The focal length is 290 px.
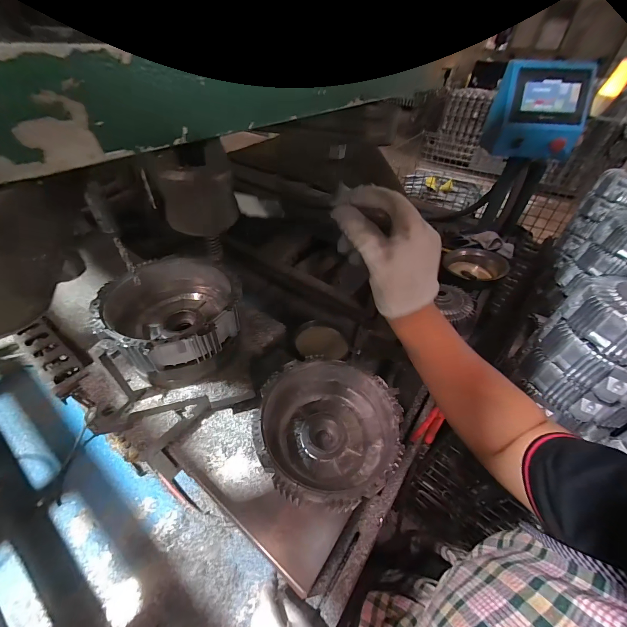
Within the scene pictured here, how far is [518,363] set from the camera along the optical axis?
58.7cm

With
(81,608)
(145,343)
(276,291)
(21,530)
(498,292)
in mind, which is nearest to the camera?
(145,343)

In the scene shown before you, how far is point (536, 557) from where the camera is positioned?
0.220 meters

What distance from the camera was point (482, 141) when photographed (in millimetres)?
937

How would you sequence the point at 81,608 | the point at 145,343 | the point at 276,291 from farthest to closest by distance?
1. the point at 276,291
2. the point at 81,608
3. the point at 145,343

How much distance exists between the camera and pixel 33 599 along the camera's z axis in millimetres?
420

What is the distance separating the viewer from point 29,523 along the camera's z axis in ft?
1.566

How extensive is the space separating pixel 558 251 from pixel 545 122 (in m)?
0.423

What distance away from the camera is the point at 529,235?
1.373 meters

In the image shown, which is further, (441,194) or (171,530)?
(441,194)

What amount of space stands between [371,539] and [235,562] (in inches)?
8.65

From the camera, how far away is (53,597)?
0.422 metres

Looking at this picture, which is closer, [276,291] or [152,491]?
[152,491]

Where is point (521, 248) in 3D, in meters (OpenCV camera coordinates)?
(1.026, -0.319, 1.409)

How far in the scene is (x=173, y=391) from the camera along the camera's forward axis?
1.411ft

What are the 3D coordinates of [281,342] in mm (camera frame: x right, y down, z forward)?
(-62, 55, 555)

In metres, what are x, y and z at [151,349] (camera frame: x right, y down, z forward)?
(-0.197, 0.044, 0.347)

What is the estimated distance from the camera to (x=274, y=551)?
35.1 centimetres

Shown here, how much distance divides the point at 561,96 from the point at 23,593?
1537 mm

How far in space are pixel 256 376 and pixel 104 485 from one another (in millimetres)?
345

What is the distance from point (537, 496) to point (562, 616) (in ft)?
0.326

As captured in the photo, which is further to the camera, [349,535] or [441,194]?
[441,194]

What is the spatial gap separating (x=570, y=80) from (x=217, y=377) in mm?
1151
